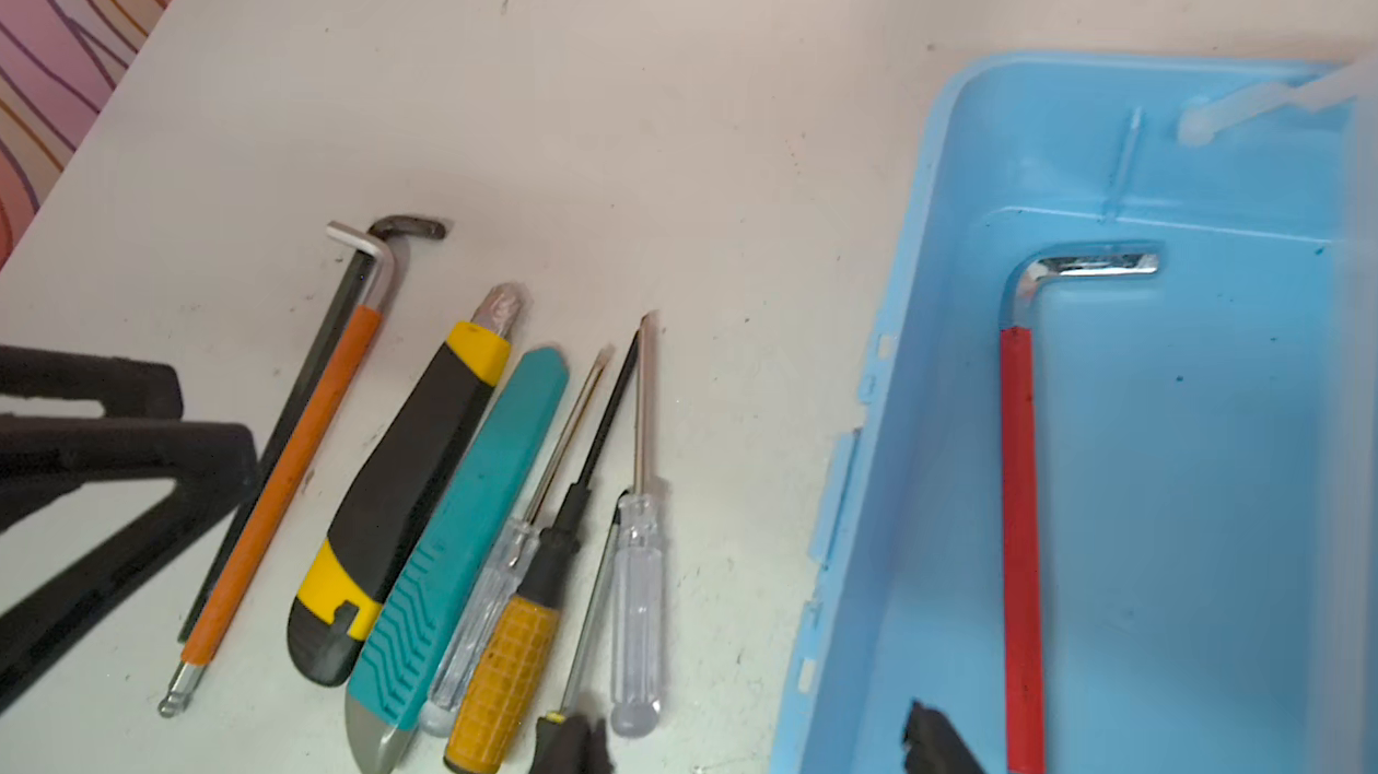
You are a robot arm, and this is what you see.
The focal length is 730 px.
Q1. To slide the yellow-and-black utility knife at (397, 488) away from the centre of the photo, which side of it should you push on, left or right? Format: JSON
A1. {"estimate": "right"}

Q2. Turning the photo upside down by spinning it 180 degrees, on which side would the yellow-and-black utility knife at (397, 488) appear, right or left? Format: JSON
A2. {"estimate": "right"}

Q3. In a Cartesian frame with y pointing up over the image, would subtracting the y of the yellow-and-black utility knife at (397, 488) from the y of the teal utility knife at (411, 633) give a positive or negative number? Format: JSON
A3. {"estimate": "negative"}

Q4. If the arm reached for the image centre instead of the teal utility knife at (411, 633), which way would it need to shift to reach the teal utility knife at (411, 633), left or right? Format: JSON
A4. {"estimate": "left"}

Q5. Viewed upside down, would the teal utility knife at (411, 633) look lower in the photo than the yellow-and-black utility knife at (397, 488)? Format: JSON
A5. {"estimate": "no"}

